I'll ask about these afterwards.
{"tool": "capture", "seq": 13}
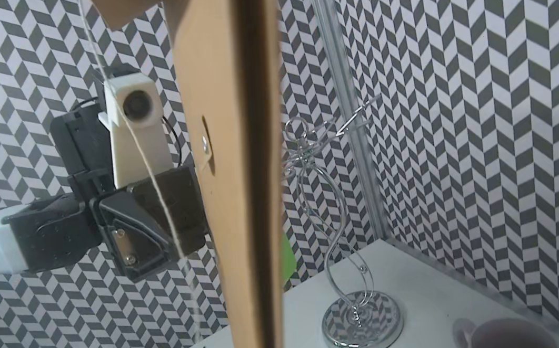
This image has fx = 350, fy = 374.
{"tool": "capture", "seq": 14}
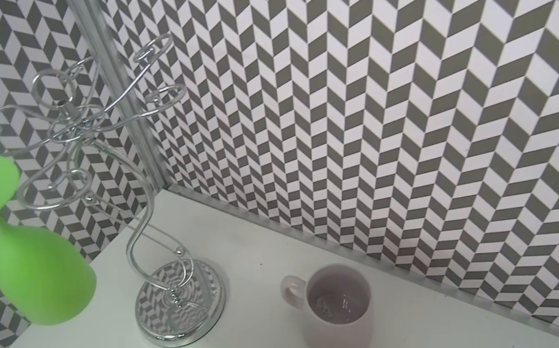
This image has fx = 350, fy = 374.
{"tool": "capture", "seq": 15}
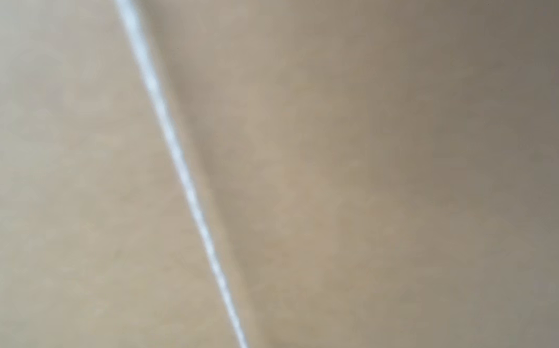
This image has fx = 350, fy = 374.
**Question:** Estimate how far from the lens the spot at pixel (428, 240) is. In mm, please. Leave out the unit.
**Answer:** 61

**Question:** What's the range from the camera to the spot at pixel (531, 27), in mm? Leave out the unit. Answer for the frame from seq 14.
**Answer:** 341

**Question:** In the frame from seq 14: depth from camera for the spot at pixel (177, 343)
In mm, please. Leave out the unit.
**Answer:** 499

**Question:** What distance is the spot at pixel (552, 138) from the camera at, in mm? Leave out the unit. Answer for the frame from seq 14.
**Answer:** 376

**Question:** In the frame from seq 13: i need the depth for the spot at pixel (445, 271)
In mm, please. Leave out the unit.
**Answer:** 712

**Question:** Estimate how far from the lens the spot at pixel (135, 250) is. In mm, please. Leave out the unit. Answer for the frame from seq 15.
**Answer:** 59

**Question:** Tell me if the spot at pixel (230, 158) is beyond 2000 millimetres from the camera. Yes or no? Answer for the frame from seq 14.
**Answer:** No.

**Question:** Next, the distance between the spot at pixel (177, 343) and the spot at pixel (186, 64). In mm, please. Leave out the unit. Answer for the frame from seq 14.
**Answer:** 405

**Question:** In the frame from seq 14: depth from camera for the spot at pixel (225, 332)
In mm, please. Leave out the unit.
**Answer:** 512

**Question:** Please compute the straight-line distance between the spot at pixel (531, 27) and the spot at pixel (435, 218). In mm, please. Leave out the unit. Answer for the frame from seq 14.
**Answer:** 234

